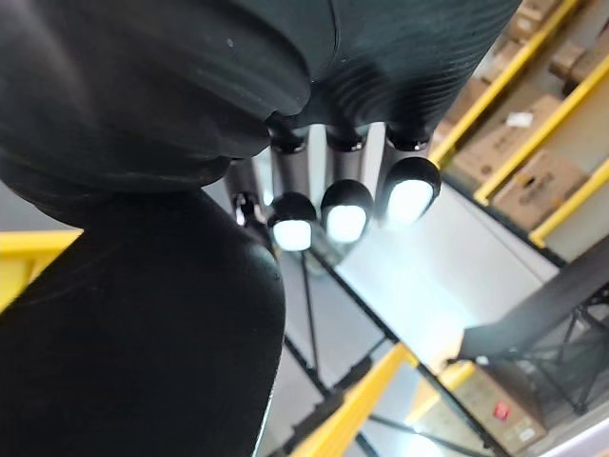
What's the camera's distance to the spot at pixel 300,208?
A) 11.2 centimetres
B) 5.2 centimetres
A

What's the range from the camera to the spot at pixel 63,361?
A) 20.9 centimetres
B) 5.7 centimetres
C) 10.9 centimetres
B

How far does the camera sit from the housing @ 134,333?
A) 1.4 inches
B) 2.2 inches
B

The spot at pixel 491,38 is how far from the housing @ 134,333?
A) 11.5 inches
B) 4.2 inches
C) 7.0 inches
B

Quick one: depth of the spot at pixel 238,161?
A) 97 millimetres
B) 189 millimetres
A

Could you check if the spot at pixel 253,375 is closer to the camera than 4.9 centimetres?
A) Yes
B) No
B

